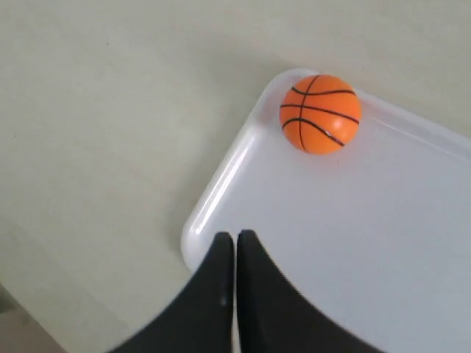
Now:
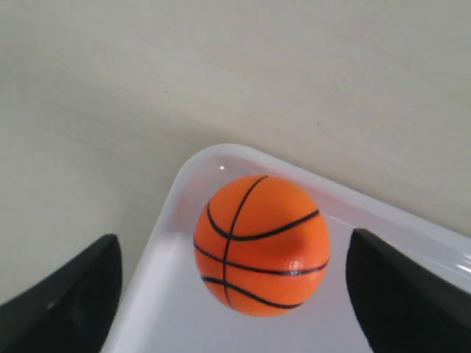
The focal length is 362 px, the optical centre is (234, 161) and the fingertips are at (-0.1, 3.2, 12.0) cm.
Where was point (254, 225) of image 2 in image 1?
[319, 89]
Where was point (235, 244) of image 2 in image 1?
[309, 97]
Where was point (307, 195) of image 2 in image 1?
[347, 84]
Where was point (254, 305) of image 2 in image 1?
[315, 133]
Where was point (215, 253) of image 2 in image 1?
[296, 103]
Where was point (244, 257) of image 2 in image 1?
[313, 104]
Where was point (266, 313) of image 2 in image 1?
[322, 149]
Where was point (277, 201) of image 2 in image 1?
[331, 82]
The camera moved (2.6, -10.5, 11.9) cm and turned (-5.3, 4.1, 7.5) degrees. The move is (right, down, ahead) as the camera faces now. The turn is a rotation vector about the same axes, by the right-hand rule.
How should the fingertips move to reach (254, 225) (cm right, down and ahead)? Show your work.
Match in image 1: (319, 89)
Lens distortion: small
Without the rotation = (319, 89) rotated by (5.3, -4.1, -7.5) degrees = (281, 46)
Parallax in y = 46 − 225 = -179 px
Pixels from centre = 46 − 161 = -115 px
Depth = (focal length × move down − pixels from centre × move ahead) / parallax = (362 × (-10.5) − (-115) × 11.9) / (-179) = (-3801 − (-1368.5)) / (-179) = -2432.5 / (-179) = 13.6 cm
Right of the camera = (x − centre x) × depth / focal length = (254 − 234) × 13.6 / 362 = 0.8 cm
Down from the camera = (y − centre y) × depth / focal length = (225 − 161) × 13.6 / 362 = 2.4 cm
From the fingertips = (right, down, depth) − fingertips = (0.8, 2.4, 13.6) − (-0.1, 3.2, 12.0) = (0.9, -0.8, 1.6) cm
Is that point where the fingertips would close? no
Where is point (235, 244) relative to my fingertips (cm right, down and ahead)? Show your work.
Match in image 1: (309, 97)
Lens distortion: small
Without the rotation = (309, 97) rotated by (5.3, -4.1, -7.5) degrees = (272, 55)
Parallax in y = 55 − 244 = -189 px
Pixels from centre = 55 − 161 = -106 px
Depth = (focal length × move down − pixels from centre × move ahead) / parallax = (362 × (-10.5) − (-106) × 11.9) / (-189) = (-3801 − (-1261.4)) / (-189) = -2539.6 / (-189) = 13.4 cm
Right of the camera = (x − centre x) × depth / focal length = (235 − 234) × 13.4 / 362 = 0.0 cm
Down from the camera = (y − centre y) × depth / focal length = (244 − 161) × 13.4 / 362 = 3.1 cm
From the fingertips = (right, down, depth) − fingertips = (0.0, 3.1, 13.4) − (-0.1, 3.2, 12.0) = (0.1, -0.1, 1.4) cm
Is that point where the fingertips would close? maybe
